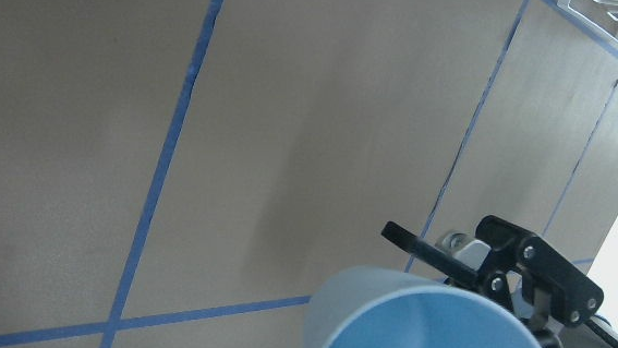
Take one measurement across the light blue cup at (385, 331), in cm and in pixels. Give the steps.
True span ≈ 9.1 cm
Edges: (304, 331), (528, 331)
Span in pixels = 528 − 304 = 224 px
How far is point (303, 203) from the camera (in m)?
0.477
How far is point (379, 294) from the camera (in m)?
0.196
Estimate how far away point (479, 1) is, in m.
0.523
